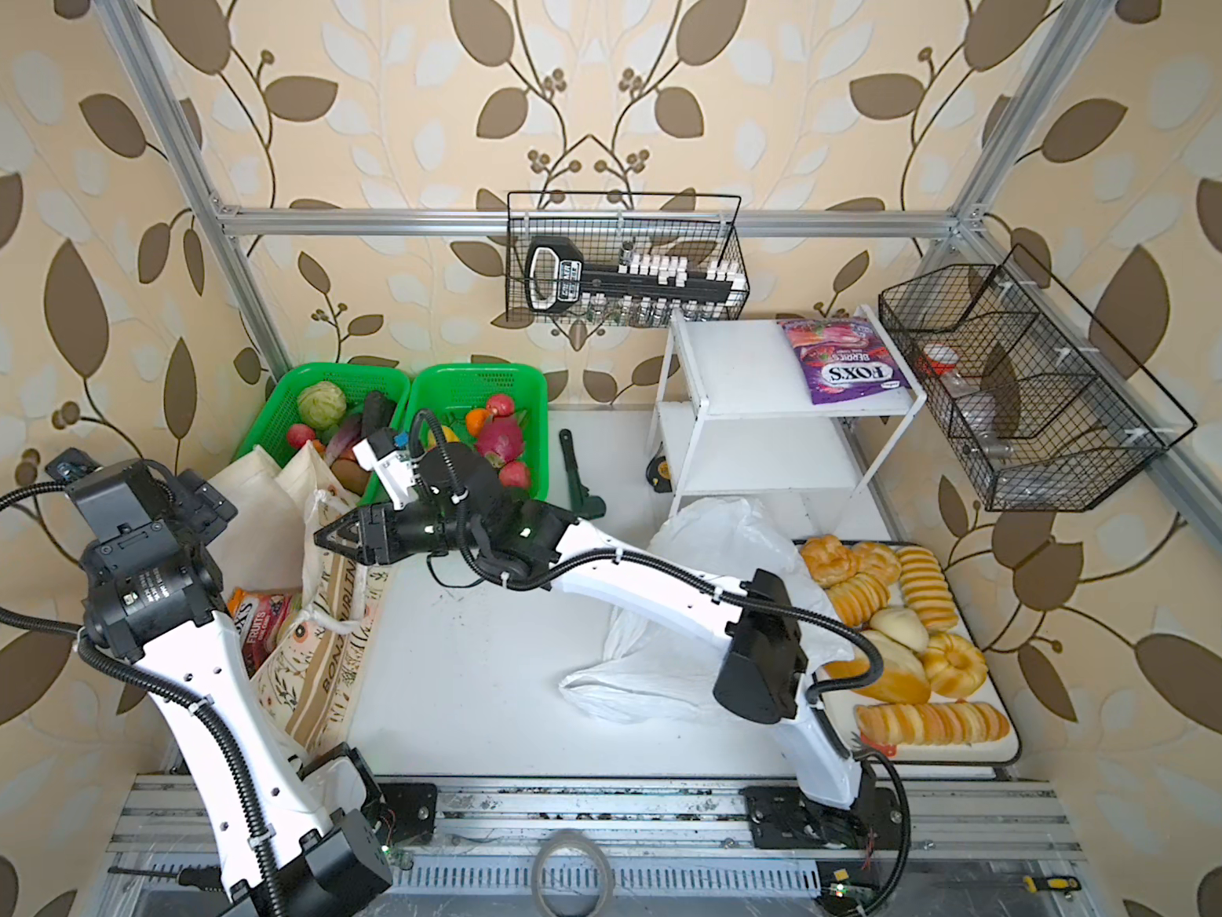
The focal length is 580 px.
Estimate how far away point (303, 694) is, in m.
0.691
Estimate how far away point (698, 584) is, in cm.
51.5
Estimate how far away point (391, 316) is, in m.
1.085
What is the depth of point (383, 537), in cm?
60.4
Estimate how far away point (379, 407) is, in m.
1.132
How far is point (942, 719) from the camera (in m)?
0.796
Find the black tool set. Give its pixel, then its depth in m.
(557, 275), 0.849 m
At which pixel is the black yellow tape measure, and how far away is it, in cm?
(656, 478), 107.3 cm
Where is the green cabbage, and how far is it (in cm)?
(322, 404), 111.9 cm
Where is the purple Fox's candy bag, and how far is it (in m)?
(843, 359), 0.788 m
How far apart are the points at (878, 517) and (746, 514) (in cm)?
30.6
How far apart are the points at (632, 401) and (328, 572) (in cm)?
71.2
